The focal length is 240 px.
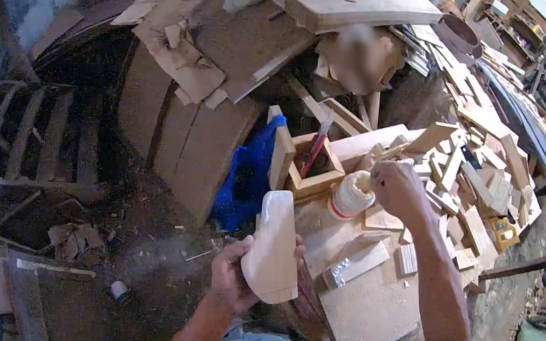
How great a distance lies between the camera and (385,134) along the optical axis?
22.47 inches

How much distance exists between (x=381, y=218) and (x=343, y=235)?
0.110 metres

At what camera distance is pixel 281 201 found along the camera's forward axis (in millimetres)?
340

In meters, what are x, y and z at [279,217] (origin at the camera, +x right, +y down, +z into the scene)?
(0.008, 0.065, 0.334)

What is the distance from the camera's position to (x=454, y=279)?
0.824ft

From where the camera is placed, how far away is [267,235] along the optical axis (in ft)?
1.055

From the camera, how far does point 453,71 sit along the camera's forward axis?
884 millimetres

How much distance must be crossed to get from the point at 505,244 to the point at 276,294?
826 mm

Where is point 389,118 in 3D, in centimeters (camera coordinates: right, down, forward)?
(64.4, -30.6, 122.9)

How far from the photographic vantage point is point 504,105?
120.8cm

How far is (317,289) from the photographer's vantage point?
474mm

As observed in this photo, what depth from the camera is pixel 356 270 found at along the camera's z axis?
0.495m

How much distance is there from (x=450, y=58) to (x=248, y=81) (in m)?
1.051

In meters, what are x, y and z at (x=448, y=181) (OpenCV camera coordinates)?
(0.503, 0.021, 0.567)

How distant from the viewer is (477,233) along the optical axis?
51.6 centimetres
